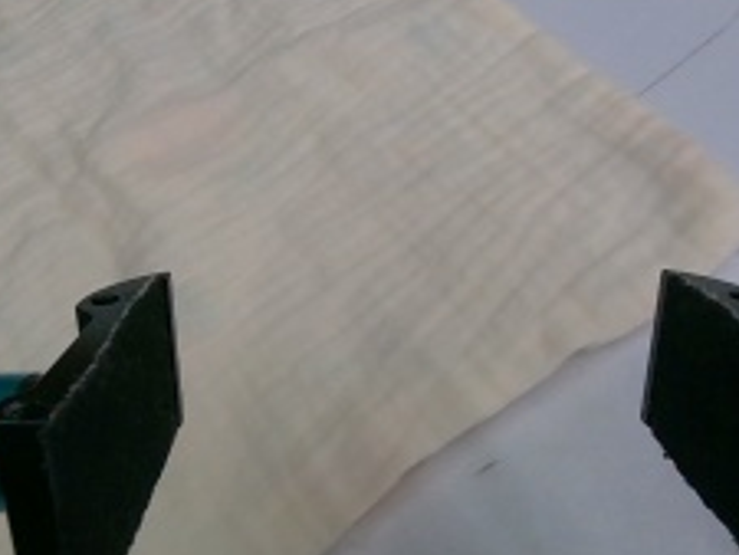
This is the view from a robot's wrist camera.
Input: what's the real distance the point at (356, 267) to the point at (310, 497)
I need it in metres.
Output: 0.063 m or so.
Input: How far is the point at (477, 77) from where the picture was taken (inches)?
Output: Roughly 9.0 in.
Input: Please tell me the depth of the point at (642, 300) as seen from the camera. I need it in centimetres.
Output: The camera is 18.0 cm from the point at (642, 300).
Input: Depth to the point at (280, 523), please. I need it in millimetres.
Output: Close to 157 mm.
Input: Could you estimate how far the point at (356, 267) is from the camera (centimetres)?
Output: About 19.4 cm from the camera.
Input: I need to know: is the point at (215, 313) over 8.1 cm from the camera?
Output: yes
